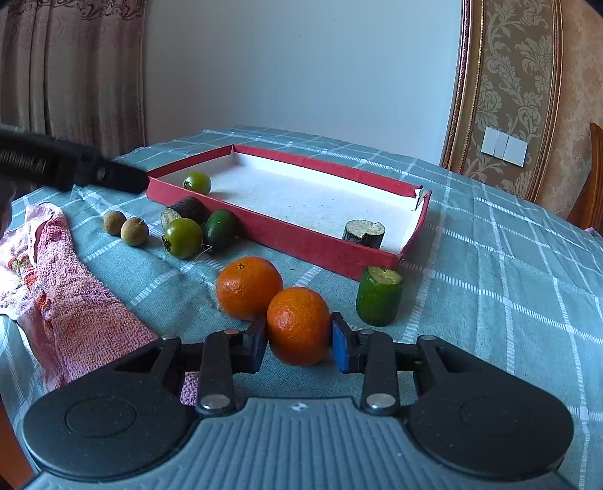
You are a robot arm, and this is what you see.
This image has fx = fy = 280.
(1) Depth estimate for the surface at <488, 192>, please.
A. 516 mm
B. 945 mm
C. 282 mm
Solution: A
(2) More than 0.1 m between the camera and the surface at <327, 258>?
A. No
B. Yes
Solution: B
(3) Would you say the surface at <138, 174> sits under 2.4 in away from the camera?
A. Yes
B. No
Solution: B
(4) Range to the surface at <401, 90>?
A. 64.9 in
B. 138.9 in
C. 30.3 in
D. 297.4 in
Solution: C
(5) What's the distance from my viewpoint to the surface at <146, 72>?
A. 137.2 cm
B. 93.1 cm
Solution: B
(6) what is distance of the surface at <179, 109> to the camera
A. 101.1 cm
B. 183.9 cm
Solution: A
